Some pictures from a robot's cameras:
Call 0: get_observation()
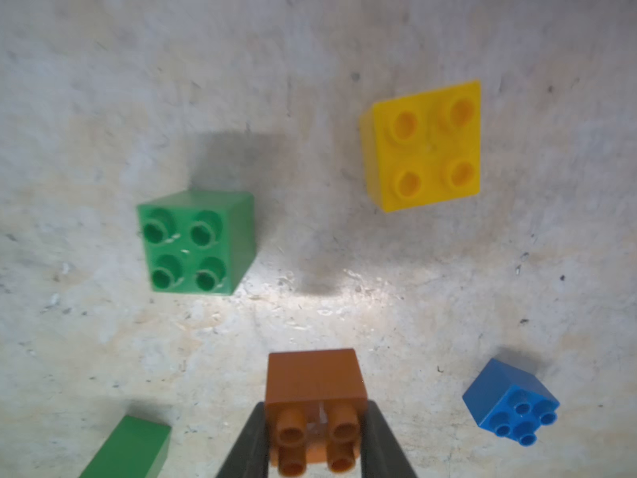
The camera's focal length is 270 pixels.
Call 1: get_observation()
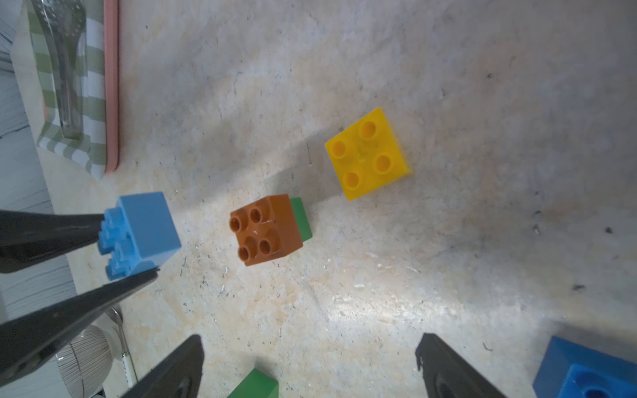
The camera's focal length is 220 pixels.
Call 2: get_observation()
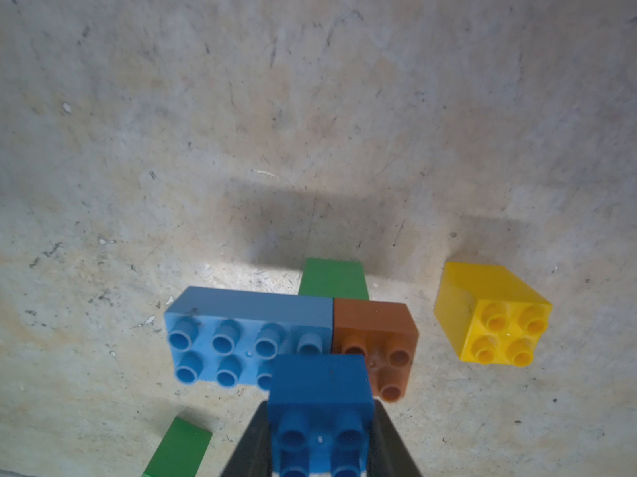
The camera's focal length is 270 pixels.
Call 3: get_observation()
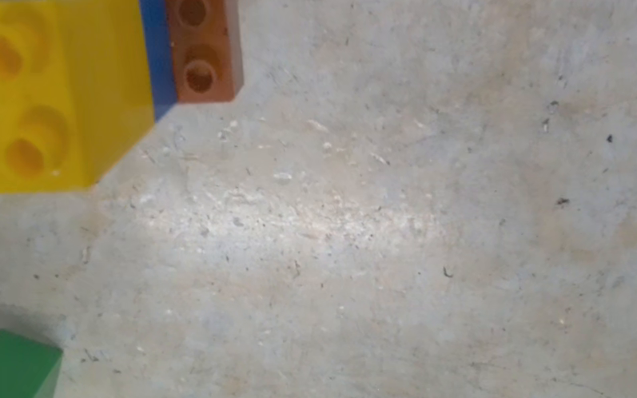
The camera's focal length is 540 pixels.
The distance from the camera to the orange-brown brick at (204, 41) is 14.0 centimeters.
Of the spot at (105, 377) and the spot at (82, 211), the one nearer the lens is the spot at (82, 211).
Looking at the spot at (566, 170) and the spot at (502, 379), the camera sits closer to the spot at (566, 170).
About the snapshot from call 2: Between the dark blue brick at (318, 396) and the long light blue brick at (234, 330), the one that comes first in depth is the dark blue brick.
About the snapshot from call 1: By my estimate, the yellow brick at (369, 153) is 10.7 centimeters from the camera.
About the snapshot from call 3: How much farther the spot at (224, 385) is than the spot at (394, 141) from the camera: 5.0 centimeters.
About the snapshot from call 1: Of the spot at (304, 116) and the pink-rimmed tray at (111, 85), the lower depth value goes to the spot at (304, 116).
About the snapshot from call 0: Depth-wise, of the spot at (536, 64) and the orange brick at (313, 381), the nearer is the orange brick at (313, 381).
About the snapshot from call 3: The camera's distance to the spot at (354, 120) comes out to 20.7 centimeters.
